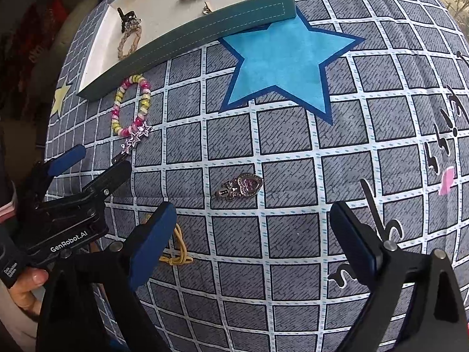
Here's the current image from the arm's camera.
Question: To bring the star clip @ (136, 138) to the middle of the view, should the viewport pan left or right?
Answer: Left

Question: Suppose the camera faces due south. Is the heart-shaped clip @ (240, 185) on the west or east side of the star clip @ (136, 138)?
Answer: West

